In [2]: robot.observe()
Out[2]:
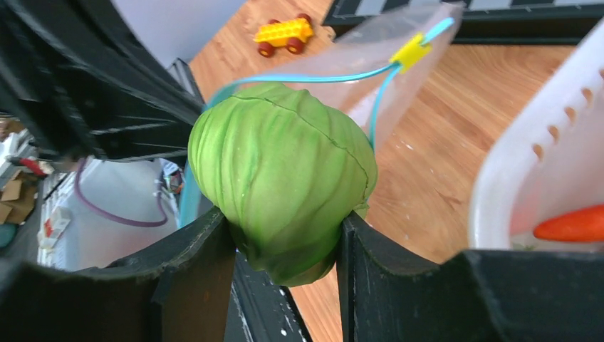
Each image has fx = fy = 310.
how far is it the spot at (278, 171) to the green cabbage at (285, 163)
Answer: 0.3 centimetres
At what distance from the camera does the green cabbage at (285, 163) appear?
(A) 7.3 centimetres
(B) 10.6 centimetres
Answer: (B) 10.6 centimetres
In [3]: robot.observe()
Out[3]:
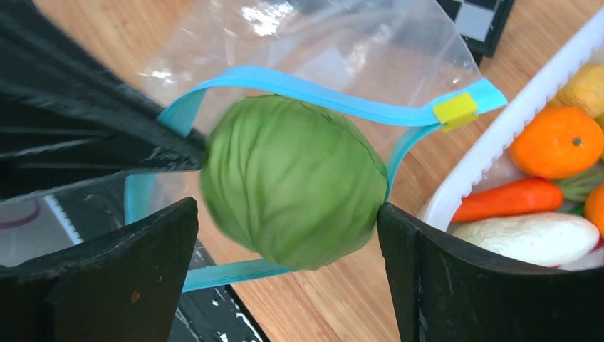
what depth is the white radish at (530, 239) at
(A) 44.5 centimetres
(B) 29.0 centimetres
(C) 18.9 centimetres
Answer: (B) 29.0 centimetres
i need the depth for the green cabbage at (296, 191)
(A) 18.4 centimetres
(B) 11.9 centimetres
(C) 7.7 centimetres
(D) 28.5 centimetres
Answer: (B) 11.9 centimetres
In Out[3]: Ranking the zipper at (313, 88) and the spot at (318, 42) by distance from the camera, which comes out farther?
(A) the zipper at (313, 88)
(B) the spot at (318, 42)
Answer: (B) the spot at (318, 42)
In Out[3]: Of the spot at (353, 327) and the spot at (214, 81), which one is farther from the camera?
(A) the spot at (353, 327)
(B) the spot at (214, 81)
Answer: (A) the spot at (353, 327)
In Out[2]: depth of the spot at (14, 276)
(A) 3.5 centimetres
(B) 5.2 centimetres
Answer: (A) 3.5 centimetres
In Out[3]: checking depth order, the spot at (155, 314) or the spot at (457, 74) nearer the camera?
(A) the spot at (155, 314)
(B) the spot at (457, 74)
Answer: (A) the spot at (155, 314)
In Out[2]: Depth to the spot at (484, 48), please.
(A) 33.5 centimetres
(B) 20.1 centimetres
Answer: (A) 33.5 centimetres
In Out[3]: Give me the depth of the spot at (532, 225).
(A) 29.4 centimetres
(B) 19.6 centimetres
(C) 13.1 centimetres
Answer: (A) 29.4 centimetres
